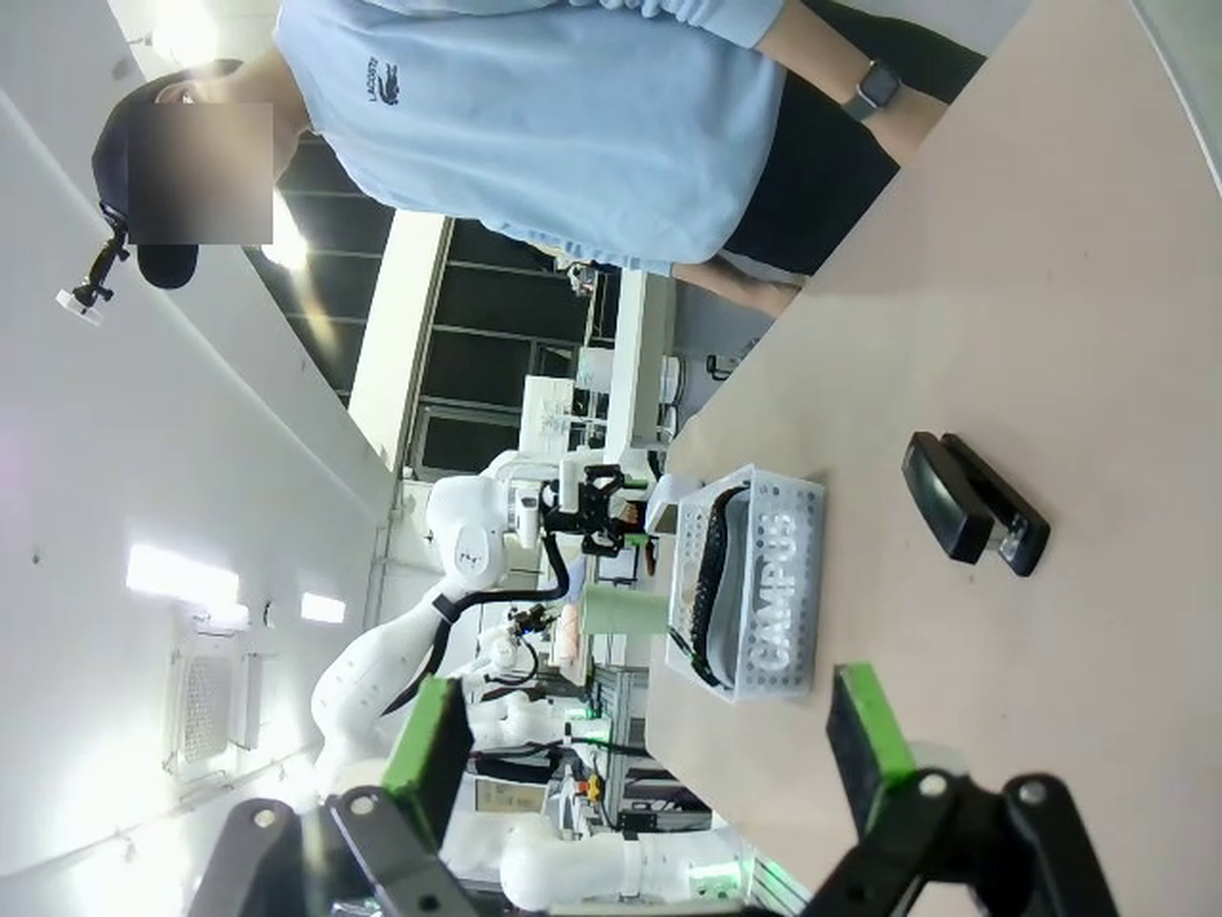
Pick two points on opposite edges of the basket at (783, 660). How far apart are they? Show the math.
Physical size ≈ 20.5 cm
Edge pixels: (736, 700), (754, 466)
Size in the image = √((754 - 736)² + (700 - 466)²) = 235 px
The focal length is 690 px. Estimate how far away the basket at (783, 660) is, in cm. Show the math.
Depth = focal length × physical size / size in the image = 690 × 20.5 / 235 = 60.2 cm
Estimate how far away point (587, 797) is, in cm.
257.2
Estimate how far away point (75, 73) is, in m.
1.46
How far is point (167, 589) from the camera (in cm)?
242.6
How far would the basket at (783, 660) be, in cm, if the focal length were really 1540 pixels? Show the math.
Depth = focal length × physical size / size in the image = 1540 × 20.5 / 235 = 134.3 cm
